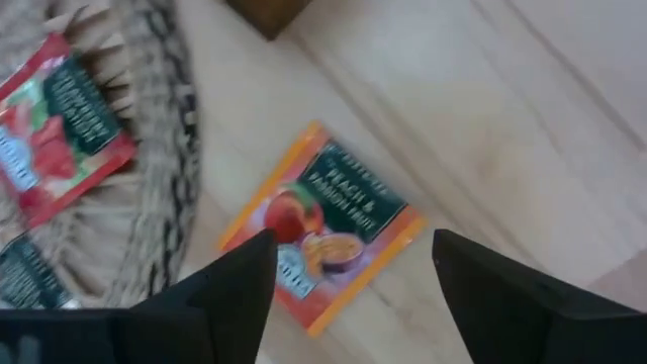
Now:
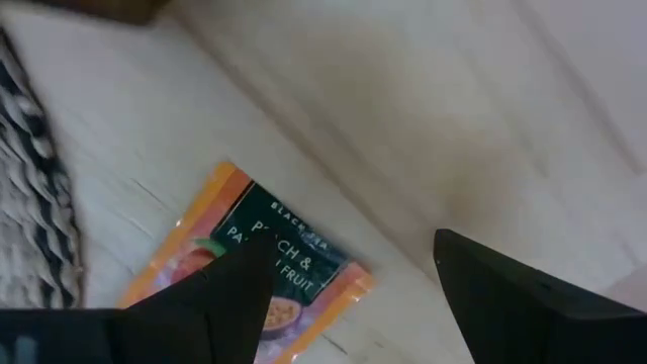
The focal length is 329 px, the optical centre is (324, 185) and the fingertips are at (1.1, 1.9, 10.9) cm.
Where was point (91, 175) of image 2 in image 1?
[216, 142]
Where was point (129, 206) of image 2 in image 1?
[237, 165]
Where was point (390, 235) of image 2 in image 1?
[431, 190]
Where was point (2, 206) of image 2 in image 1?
[154, 157]
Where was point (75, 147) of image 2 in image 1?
[210, 120]
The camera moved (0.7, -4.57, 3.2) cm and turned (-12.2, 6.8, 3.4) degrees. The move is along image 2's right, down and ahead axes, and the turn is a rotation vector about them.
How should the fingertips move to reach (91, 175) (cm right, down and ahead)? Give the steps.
Match in image 1: (216, 142)
Lens distortion: small
With the camera's turn undone = (216, 142) rotated by (12.2, -6.8, -3.4) degrees = (159, 72)
Shift in y = 72 - 175 = -103 px
Pixels from centre = 72 - 185 = -113 px
Depth = (focal length × move down - pixels from centre × move ahead) / shift = (329 × (-4.57) - (-113) × 3.2) / (-103) = (-1503.53 - (-361.6)) / (-103) = -1141.93 / (-103) = 11.1 cm
Right of the camera = (x - centre x) × depth / focal length = (91 - 324) × 11.1 / 329 = -7.9 cm
Down from the camera = (y - centre y) × depth / focal length = (175 - 185) × 11.1 / 329 = -0.3 cm
From the fingertips = (right, down, depth) - fingertips = (-7.9, -0.3, 11.1) - (1.1, 1.9, 10.9) = (-9.0, -2.2, 0.2) cm
Would the fingertips close on that exact spot? no
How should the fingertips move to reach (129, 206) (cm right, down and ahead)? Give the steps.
Match in image 1: (237, 165)
Lens distortion: small
With the camera's turn undone = (237, 165) rotated by (12.2, -6.8, -3.4) degrees = (186, 97)
Shift in y = 97 - 206 = -109 px
Pixels from centre = 97 - 185 = -88 px
Depth = (focal length × move down - pixels from centre × move ahead) / shift = (329 × (-4.57) - (-88) × 3.2) / (-109) = (-1503.53 - (-281.6)) / (-109) = -1221.93 / (-109) = 11.2 cm
Right of the camera = (x - centre x) × depth / focal length = (129 - 324) × 11.2 / 329 = -6.6 cm
Down from the camera = (y - centre y) × depth / focal length = (206 - 185) × 11.2 / 329 = 0.7 cm
From the fingertips = (right, down, depth) - fingertips = (-6.6, 0.7, 11.2) - (1.1, 1.9, 10.9) = (-7.7, -1.2, 0.3) cm
Would the fingertips close on that exact spot? no
